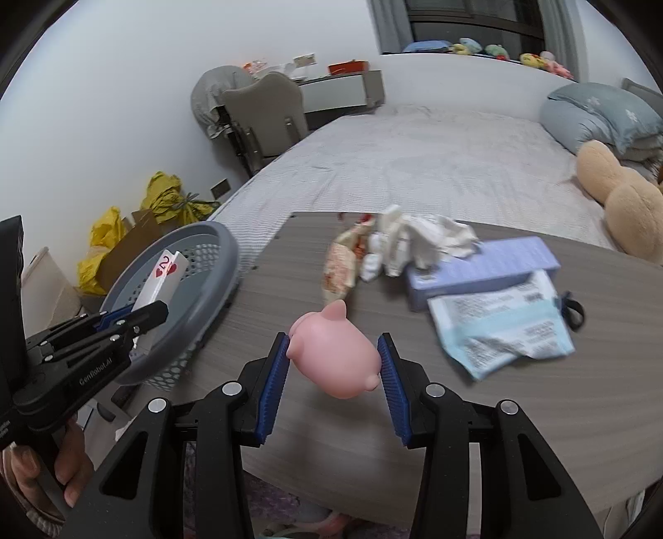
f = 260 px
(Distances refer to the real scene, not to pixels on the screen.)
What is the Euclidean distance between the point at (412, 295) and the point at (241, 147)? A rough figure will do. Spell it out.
One hundred fifty-seven centimetres.
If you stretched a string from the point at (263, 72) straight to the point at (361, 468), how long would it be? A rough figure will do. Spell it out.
One hundred fifty-six centimetres.
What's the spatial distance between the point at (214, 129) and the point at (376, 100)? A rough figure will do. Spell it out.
Ninety-eight centimetres.
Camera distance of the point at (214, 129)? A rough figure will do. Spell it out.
One hundred twenty-two centimetres.
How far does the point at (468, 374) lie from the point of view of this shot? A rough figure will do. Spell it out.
Sixteen centimetres.
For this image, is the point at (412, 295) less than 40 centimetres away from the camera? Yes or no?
Yes.
